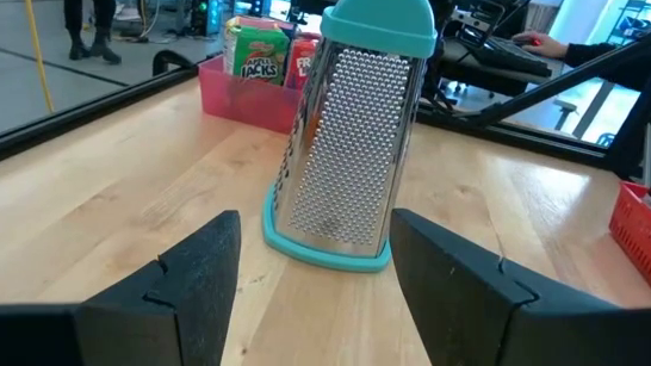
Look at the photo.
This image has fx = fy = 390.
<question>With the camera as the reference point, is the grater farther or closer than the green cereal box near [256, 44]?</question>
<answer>closer</answer>
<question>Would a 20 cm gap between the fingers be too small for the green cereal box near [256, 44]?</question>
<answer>no</answer>
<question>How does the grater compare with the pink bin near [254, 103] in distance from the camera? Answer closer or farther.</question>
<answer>closer</answer>
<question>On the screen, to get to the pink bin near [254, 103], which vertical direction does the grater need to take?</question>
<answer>up</answer>
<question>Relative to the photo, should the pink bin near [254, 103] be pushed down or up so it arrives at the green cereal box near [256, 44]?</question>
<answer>up</answer>
